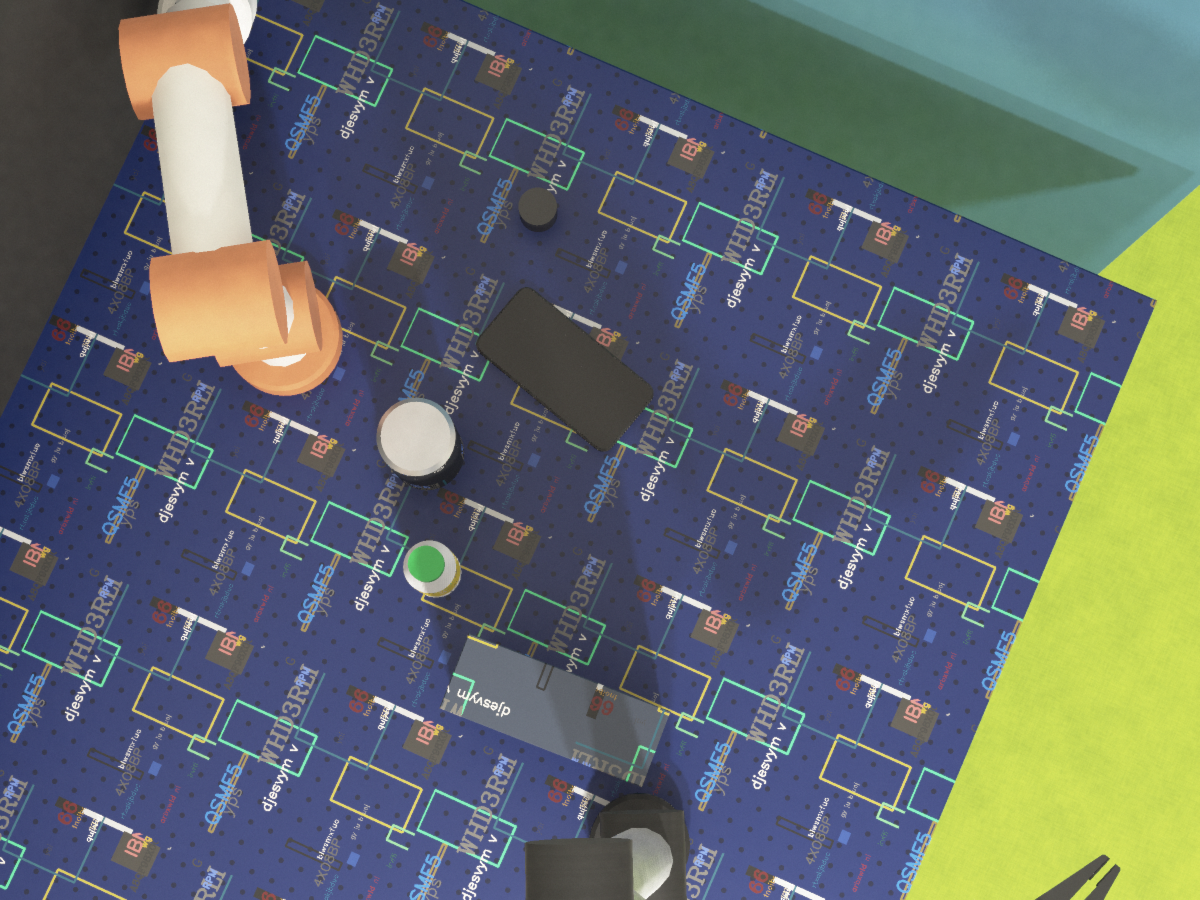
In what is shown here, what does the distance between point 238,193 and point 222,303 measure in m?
0.105

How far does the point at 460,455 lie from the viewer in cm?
183.9

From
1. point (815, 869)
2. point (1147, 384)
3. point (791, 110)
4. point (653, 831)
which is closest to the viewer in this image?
point (653, 831)

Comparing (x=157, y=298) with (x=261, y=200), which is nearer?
(x=157, y=298)

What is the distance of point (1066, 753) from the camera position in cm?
274.8

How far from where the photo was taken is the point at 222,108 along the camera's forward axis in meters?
1.589

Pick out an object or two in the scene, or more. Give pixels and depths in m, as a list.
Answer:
- cylinder (538, 209): 1.883 m
- can (420, 443): 1.762 m

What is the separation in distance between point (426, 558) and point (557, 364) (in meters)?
0.235

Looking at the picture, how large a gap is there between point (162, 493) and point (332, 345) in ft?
0.663

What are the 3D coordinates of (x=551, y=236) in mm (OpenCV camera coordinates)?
(-44, -192, 1908)

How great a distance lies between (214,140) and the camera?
1.566 metres

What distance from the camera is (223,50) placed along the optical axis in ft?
5.221

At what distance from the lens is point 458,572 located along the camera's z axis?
1834 millimetres

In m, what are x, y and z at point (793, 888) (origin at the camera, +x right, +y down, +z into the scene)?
(0.168, 0.380, 1.837)

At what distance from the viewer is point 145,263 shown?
75.01 inches

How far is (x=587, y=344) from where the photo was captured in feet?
6.193

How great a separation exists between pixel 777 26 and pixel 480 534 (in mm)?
610
